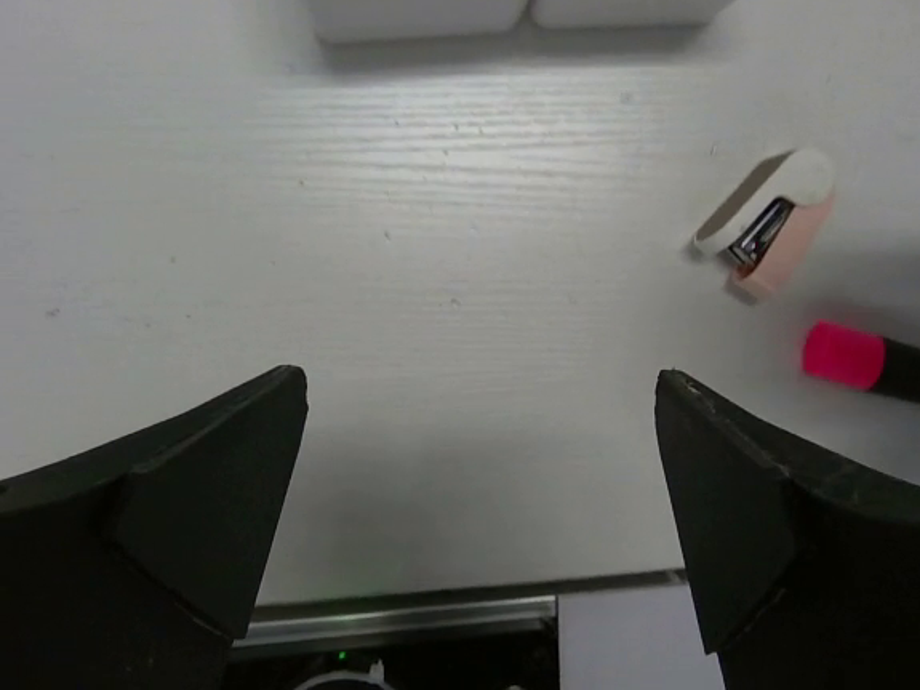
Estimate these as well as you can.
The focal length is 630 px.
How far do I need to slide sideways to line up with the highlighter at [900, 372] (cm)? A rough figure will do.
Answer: Looks like 20 cm right.
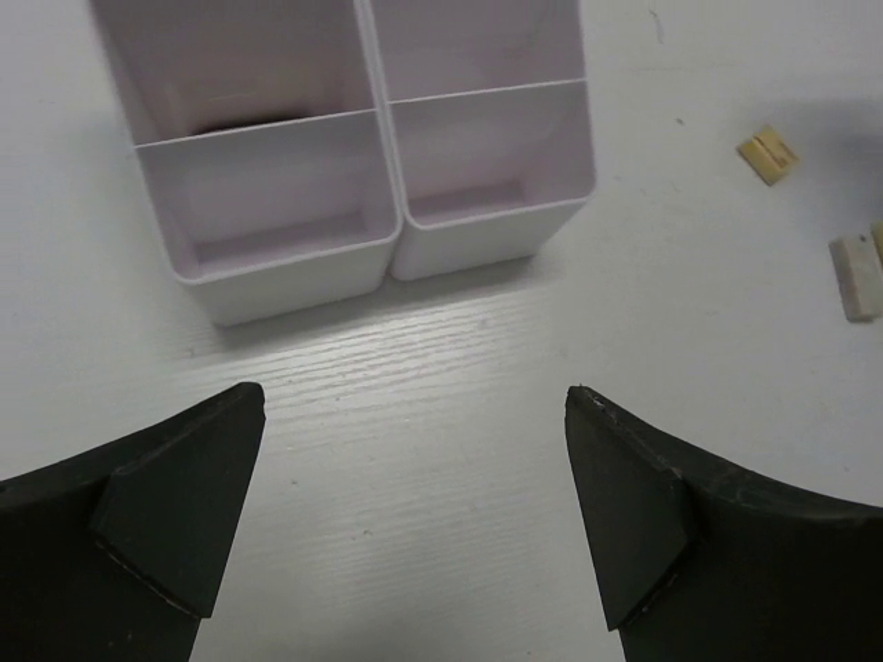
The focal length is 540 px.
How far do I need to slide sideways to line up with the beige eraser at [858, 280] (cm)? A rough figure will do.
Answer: Looks like 28 cm right.
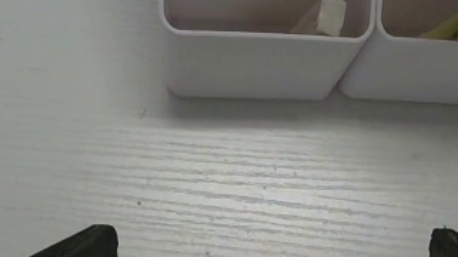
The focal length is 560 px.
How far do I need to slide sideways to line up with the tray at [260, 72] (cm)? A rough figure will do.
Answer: Looks like 1 cm left.
